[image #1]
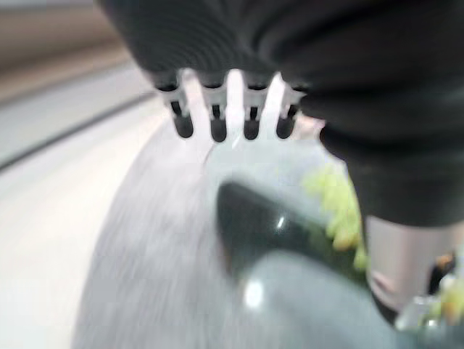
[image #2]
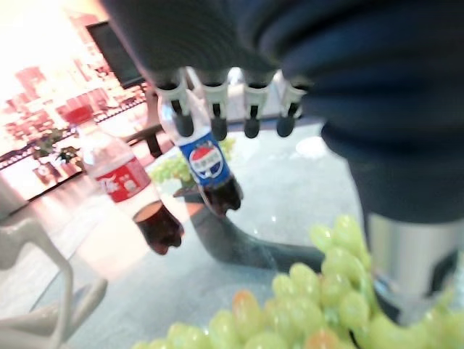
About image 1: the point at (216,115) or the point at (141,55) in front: The point at (141,55)
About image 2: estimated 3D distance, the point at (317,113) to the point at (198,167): 11 inches
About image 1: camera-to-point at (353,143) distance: 2 inches
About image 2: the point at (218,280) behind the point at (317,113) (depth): 8 inches
